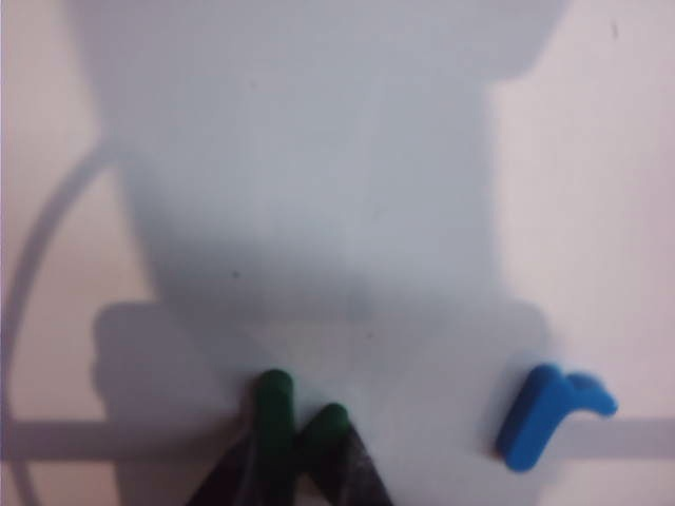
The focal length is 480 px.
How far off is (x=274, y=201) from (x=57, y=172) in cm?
3.5

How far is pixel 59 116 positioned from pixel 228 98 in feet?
0.086

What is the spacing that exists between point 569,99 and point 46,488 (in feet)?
0.397

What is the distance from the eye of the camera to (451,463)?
0.097m

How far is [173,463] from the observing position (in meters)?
0.095

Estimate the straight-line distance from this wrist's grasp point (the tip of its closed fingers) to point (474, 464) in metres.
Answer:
0.036

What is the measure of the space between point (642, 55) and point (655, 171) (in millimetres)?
19

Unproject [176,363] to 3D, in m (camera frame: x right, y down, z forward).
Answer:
(-0.031, 0.020, 0.088)

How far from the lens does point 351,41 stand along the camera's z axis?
0.238 feet

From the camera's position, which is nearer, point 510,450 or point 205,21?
point 205,21

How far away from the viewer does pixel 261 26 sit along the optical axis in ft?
0.235

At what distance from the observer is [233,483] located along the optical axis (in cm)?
7.9

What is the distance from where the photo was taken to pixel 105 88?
0.242 ft

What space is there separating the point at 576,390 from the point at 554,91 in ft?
0.172

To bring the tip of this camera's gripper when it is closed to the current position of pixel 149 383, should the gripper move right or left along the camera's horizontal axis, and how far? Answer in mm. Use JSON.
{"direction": "left", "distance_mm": 27}

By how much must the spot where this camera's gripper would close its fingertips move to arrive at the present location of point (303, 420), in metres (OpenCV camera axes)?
(0.001, -0.005, -0.005)

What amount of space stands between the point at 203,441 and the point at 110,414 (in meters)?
0.018

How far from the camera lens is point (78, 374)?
0.290ft

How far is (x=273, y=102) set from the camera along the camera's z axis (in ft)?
0.246

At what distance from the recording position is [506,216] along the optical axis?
0.267 ft

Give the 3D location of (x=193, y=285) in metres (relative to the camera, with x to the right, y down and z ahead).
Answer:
(-0.026, 0.006, 0.084)

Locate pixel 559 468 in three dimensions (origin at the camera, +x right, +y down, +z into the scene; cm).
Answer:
(4.4, 4.4, 9.8)
